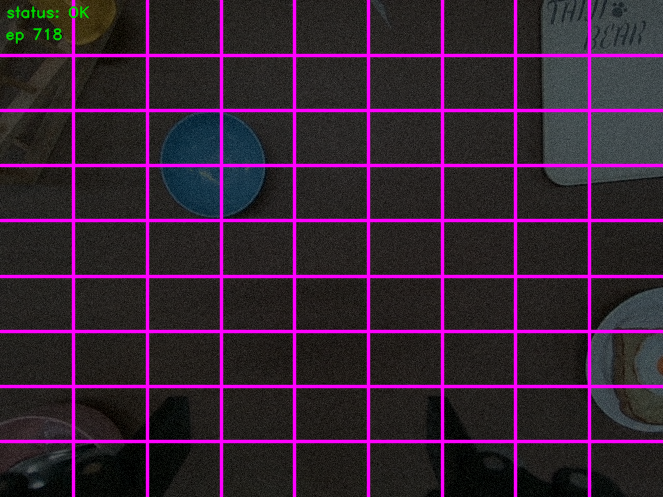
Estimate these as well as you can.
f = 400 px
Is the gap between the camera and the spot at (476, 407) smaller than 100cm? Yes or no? yes
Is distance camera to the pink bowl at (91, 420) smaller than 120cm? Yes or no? yes
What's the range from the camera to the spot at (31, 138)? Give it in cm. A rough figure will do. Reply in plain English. It's about 55cm away.
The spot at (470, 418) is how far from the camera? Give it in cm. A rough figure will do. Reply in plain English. The spot at (470, 418) sits about 62cm away.
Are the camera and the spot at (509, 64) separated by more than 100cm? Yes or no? no
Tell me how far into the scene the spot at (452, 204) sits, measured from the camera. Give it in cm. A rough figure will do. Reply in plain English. 57cm from the camera.
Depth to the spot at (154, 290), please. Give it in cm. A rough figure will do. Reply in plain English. 59cm from the camera.
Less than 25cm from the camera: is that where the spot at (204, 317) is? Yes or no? no
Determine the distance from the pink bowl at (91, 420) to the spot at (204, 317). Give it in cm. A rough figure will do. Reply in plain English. Somewhere around 21cm.
